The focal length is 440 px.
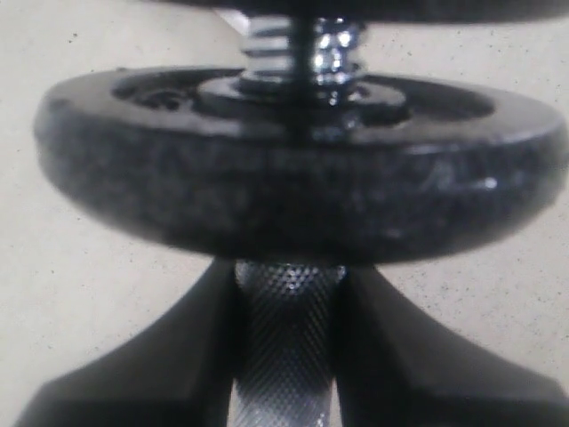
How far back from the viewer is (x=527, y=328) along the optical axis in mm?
205

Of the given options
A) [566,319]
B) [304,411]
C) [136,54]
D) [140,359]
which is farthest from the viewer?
[136,54]

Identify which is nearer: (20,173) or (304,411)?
(304,411)

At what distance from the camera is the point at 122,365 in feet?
0.219

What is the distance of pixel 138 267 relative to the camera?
0.833 ft

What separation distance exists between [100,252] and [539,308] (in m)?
0.235

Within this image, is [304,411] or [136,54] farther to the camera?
[136,54]

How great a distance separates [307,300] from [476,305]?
149 millimetres

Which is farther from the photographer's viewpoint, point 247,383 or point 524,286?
point 524,286

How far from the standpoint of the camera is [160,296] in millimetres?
246

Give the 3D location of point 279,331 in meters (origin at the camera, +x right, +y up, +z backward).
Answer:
(-0.001, -0.030, -0.096)

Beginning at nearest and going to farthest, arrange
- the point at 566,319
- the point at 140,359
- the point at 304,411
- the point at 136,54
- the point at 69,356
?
1. the point at 140,359
2. the point at 304,411
3. the point at 566,319
4. the point at 69,356
5. the point at 136,54

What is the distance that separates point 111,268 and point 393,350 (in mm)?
221

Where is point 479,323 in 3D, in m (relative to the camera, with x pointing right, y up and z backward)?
(0.093, -0.062, -0.210)

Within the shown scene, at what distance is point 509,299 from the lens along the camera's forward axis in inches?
8.27

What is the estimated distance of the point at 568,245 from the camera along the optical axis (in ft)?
0.694

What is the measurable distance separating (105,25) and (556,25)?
0.932 ft

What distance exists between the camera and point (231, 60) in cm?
27.9

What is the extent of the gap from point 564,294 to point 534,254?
0.069ft

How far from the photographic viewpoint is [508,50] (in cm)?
24.2

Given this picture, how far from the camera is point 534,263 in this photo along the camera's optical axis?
0.212 m

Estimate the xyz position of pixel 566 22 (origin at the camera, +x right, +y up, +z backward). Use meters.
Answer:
(0.156, 0.094, -0.242)

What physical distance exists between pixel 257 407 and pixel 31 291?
218 millimetres
